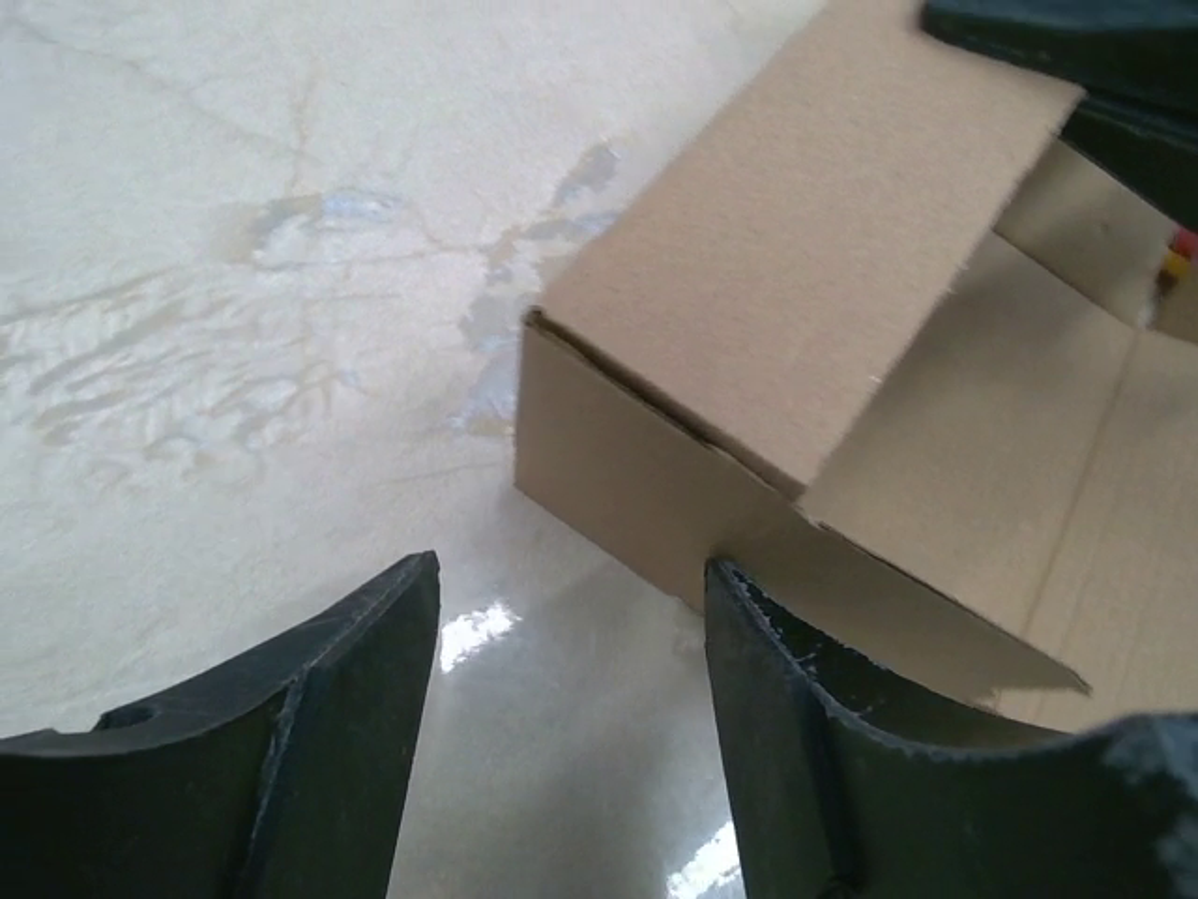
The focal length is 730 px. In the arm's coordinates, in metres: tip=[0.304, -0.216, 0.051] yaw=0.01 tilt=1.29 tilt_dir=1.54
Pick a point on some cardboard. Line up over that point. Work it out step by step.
Cardboard: pixel (867, 375)
Going straight down, the gripper lands at: (551, 619)
Gap right in the picture ~ 0.036 m
Gap up in the picture ~ 0.015 m
Picture right, in the arm's axes = (cos(yaw), sin(yaw)) = (cos(0.01), sin(0.01)) = (1.000, 0.010)
Picture up, in the arm's axes = (-sin(yaw), cos(yaw)) = (-0.010, 1.000)
Move = gap right * picture right + gap up * picture up = 0.036 * (1.000, 0.010) + 0.015 * (-0.010, 1.000) = (0.036, 0.015) m
Goal = tip + move = (0.304, -0.216) + (0.036, 0.015) = (0.340, -0.201) m
Length of the move = sqrt(0.036**2 + 0.015**2) = 0.039 m
Already lined up (within 0.02 m)? 0.039 >= 0.02, so no
